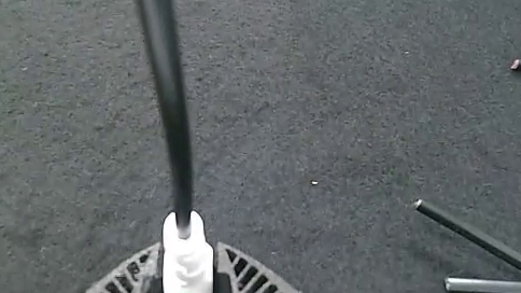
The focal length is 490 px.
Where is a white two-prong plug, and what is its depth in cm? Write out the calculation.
Pixel: (184, 290)
Opposite edges: (163, 279), (213, 276)
Size in pixels = √((213 - 163)² + (279 - 276)²) = 50 px
Physical size ≈ 1.3 cm
Depth = focal length · physical size / size in pixels = 490 · 1.3 / 50 = 12.7 cm
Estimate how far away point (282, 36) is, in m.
0.230
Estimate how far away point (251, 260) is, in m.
0.121
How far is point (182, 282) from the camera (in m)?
0.119
